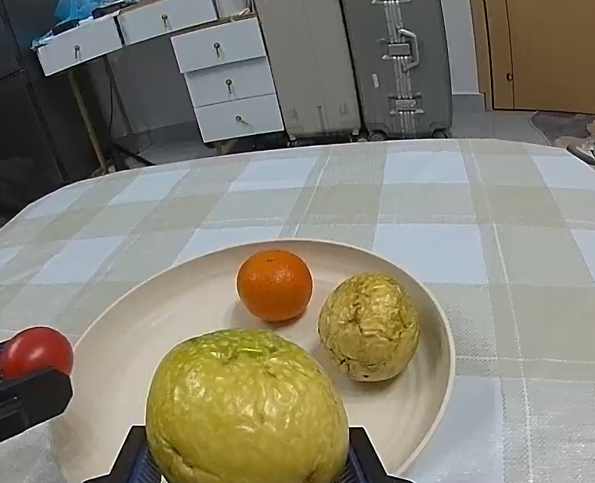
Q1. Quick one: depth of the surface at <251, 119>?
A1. ~7.0 ft

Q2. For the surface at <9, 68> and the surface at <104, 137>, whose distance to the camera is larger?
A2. the surface at <104, 137>

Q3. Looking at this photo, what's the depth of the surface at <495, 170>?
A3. ~1.3 ft

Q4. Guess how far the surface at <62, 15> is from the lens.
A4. ~7.4 ft

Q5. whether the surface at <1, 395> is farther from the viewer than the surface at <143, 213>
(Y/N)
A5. N

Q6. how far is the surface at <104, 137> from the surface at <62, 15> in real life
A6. ~2.8 ft

